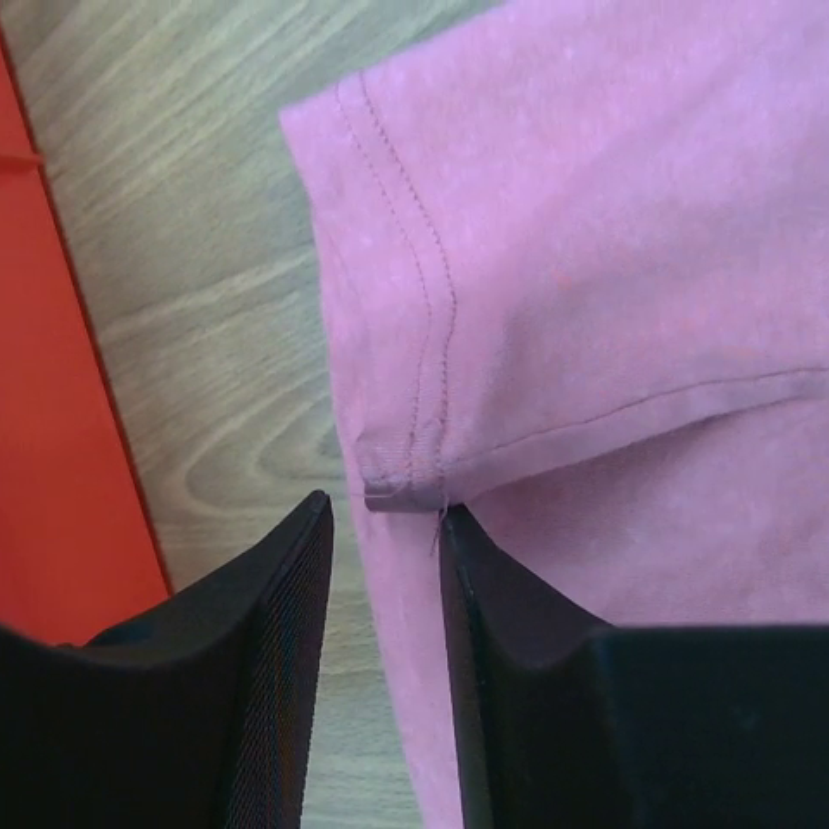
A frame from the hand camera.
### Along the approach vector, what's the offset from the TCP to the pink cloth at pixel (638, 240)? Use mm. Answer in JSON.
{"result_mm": 23}

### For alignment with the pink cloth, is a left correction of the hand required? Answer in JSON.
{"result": false}

